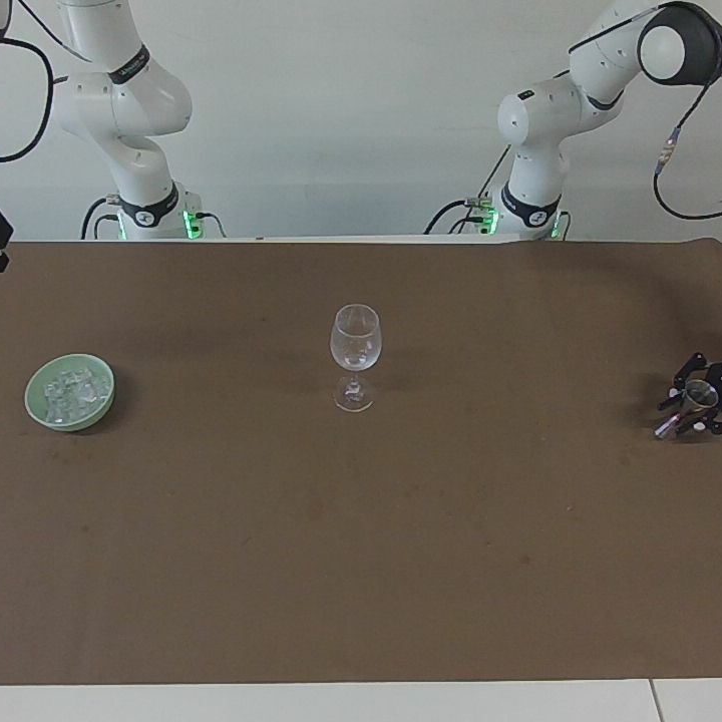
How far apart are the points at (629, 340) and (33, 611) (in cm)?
104.2
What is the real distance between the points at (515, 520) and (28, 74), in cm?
157.8
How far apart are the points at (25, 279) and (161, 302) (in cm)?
27.5
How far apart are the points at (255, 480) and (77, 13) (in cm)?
77.7
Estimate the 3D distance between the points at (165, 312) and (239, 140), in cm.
82.8
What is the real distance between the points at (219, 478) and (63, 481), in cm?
23.4
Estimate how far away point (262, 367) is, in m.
1.07
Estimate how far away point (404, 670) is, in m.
0.79
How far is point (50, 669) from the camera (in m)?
0.79
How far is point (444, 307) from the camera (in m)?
1.15
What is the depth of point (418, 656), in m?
0.80
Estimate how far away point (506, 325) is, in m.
1.13
